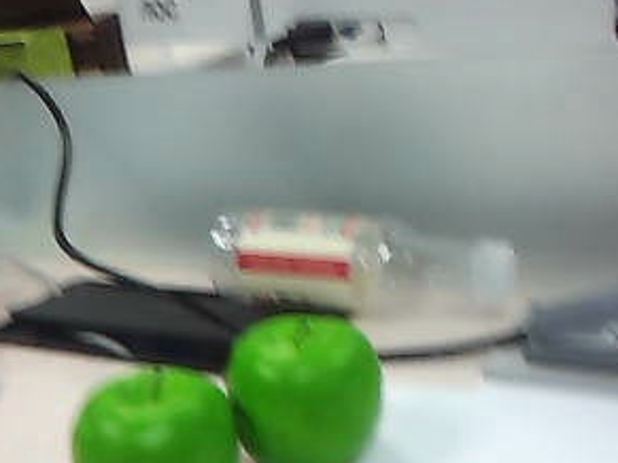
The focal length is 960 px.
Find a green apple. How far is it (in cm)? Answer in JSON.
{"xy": [302, 374], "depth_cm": 45.5}
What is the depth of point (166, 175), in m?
0.758
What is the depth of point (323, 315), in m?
0.655
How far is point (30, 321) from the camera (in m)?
0.707
